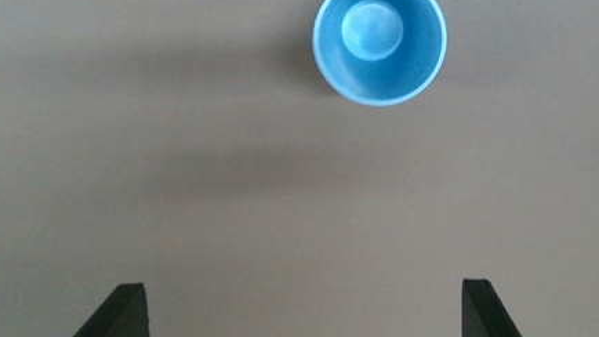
1. need the TCP aimed at the cup at <383, 36>, camera frame up or down?
1) up
2) down
1
2. Forward gap along the gripper's pointing direction between gripper tips and the cup at <383, 36>?
1) 26.1 cm
2) 6.8 cm
3) 51.1 cm
4) 13.3 cm
1
3. Figure out whether the cup at <383, 36> lies left or right of the hand.
1) right
2) left
1
